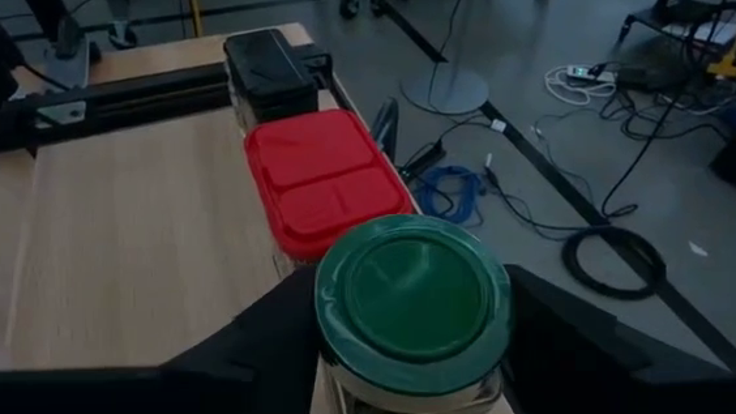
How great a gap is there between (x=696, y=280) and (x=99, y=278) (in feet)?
5.30

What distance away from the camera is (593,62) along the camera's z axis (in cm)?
213.1

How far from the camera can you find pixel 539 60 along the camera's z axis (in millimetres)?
2117

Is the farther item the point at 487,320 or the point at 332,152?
the point at 332,152

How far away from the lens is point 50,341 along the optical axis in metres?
0.19

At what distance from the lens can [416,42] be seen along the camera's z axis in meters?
2.21

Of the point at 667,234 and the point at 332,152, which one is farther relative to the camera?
the point at 667,234

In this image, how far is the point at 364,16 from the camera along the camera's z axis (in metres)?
2.39

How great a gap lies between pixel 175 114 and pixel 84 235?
13.15 inches

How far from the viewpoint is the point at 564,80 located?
201.0 cm

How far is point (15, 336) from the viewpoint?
0.640 feet

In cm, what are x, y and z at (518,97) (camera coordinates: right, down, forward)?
(68.0, -49.4, 190.9)

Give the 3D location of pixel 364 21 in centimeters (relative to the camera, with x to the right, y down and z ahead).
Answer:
(-1.7, -102.0, 234.1)

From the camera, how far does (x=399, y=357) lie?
0.08 metres

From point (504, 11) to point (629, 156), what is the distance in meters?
1.25

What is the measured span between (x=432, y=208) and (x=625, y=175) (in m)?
0.76

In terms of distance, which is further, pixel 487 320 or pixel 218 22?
pixel 218 22

